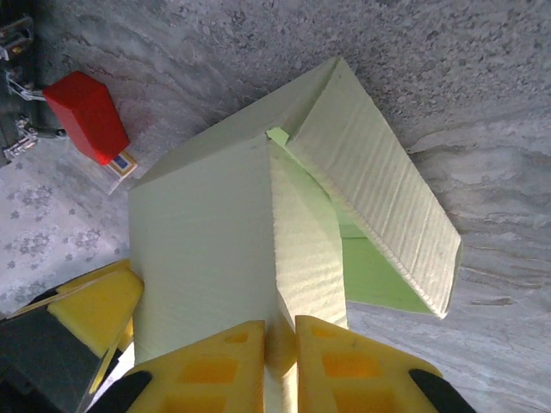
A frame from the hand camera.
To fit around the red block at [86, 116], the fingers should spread 1.7 in.
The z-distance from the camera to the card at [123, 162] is 11.7 in.
